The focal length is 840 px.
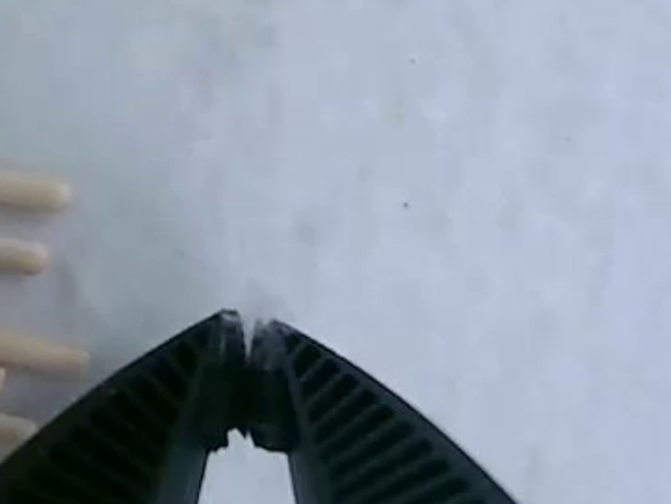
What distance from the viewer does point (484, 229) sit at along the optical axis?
15.5 centimetres

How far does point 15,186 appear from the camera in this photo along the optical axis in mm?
128

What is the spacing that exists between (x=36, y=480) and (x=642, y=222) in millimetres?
120

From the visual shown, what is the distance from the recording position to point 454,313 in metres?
0.153

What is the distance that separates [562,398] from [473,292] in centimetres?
2.6

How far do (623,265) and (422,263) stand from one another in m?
0.040

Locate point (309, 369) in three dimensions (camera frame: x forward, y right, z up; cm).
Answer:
(11.9, -0.4, -1.6)

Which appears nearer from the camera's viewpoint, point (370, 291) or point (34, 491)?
point (34, 491)

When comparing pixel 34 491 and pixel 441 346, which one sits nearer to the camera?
pixel 34 491

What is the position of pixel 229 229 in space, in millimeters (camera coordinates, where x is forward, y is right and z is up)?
(140, -18, 4)

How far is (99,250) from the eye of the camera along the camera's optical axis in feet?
0.438

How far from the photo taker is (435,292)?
15.2 cm

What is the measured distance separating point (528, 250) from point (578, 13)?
4.6cm

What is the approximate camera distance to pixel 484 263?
6.09 inches

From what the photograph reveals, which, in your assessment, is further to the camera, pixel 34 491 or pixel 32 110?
pixel 32 110

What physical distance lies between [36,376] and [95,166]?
35 millimetres

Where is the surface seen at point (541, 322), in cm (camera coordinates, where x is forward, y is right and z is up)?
(15.8, 3.7, -1.3)

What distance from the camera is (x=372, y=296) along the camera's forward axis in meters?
0.148

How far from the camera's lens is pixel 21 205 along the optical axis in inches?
5.12

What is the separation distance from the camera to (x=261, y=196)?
0.142 meters
